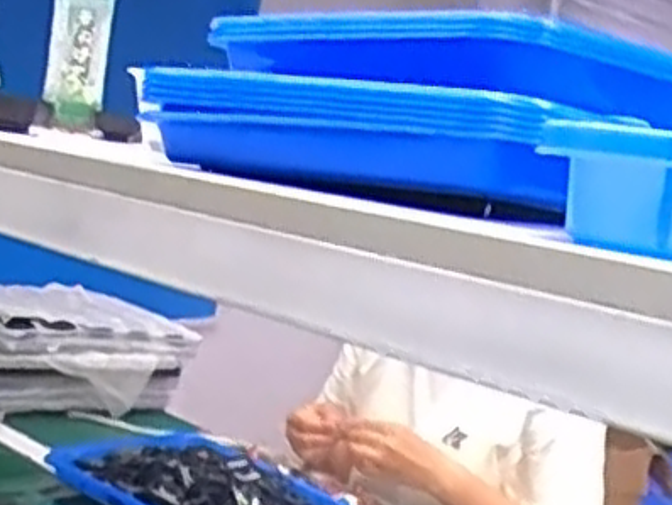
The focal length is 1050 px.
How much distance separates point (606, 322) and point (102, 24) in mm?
831

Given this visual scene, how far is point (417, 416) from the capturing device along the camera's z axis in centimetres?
134.1

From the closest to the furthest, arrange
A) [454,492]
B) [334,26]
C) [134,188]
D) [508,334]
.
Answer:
[508,334] < [134,188] < [334,26] < [454,492]

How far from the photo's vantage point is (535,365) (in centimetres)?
36.5

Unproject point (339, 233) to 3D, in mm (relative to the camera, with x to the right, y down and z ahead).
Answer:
(1, -8, 448)

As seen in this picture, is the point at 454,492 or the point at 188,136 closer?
the point at 188,136

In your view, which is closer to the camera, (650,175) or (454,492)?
(650,175)

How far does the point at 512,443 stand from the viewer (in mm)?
1293

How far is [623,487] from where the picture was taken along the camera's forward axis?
245.2 centimetres

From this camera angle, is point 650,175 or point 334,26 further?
point 334,26

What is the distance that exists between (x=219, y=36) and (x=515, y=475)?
0.840 metres

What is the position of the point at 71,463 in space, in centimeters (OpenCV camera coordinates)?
(-30.2, 24.1, 116.3)

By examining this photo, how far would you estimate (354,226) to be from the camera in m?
0.441

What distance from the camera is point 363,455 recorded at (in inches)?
50.11

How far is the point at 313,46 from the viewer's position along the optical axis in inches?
23.27

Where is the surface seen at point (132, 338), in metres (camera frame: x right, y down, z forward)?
(-0.290, 0.122, 1.470)

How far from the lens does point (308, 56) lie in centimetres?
60.4

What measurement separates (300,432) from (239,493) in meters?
0.223

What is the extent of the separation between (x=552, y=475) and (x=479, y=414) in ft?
0.368

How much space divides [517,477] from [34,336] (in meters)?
0.648

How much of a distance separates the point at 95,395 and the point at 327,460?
0.329 metres

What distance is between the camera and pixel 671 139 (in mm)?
372

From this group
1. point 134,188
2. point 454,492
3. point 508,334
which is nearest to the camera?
point 508,334
